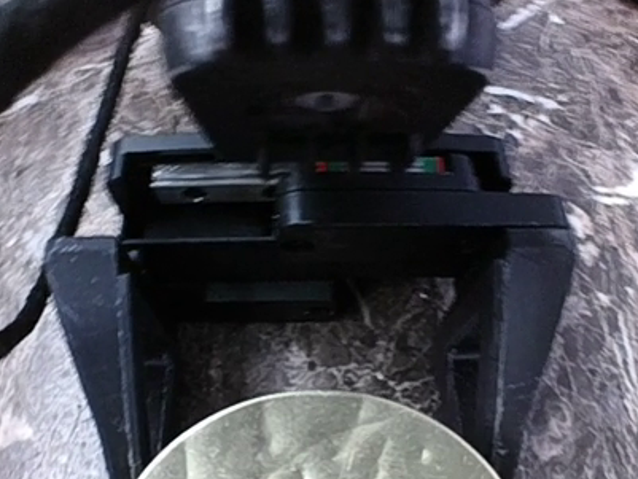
* **camera distance difference pixel x=178, y=113 vs pixel x=161, y=264:** 89 millimeters.
* **straight-line distance pixel x=306, y=75 to pixel x=161, y=264:** 93 millimeters.
* **depth at pixel x=182, y=255:** 133 millimeters.
